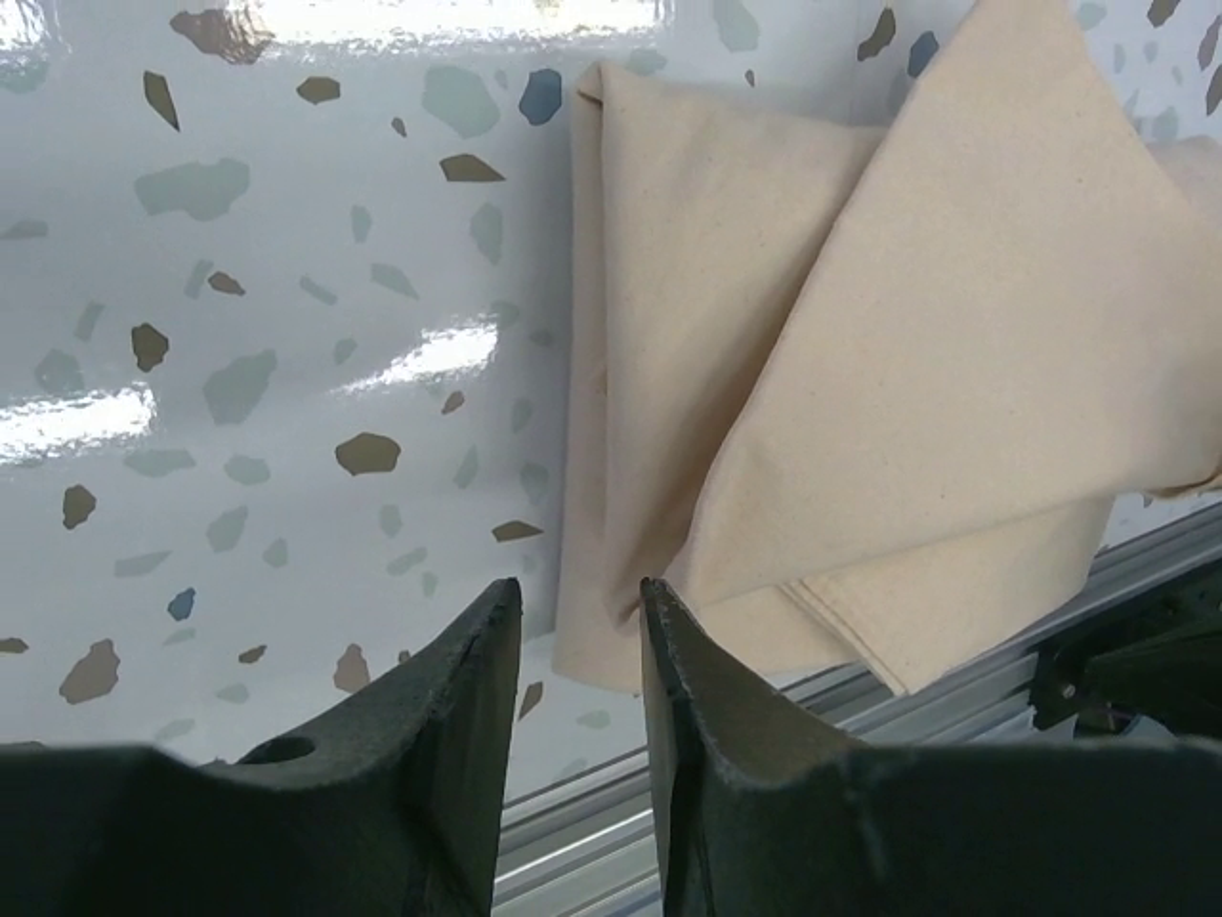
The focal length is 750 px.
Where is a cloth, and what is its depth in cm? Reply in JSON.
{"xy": [881, 363], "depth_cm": 22.0}
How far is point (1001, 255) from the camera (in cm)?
23.2
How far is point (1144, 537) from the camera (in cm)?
46.5
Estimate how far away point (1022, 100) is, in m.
0.223
